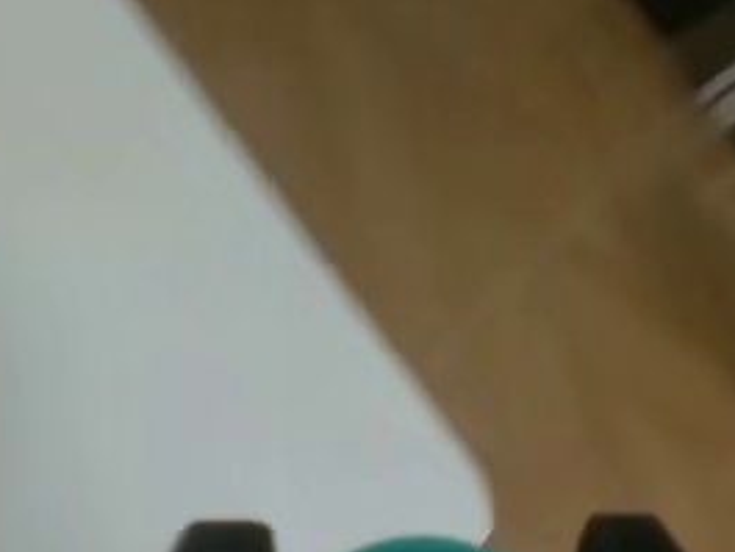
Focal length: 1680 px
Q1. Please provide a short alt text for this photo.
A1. A blurred view of a white surface with a rounded corner above a brown wooden floor.

Q2. Could you estimate how far pixel (148,34) is from the camera in m? Reply in plain English.
A2. Estimated at 0.71 m.

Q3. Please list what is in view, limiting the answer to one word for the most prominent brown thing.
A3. Floor

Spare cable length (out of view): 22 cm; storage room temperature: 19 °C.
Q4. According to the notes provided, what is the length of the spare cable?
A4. 22 cm

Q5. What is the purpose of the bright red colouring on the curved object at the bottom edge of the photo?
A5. The curved object is teal, not red.

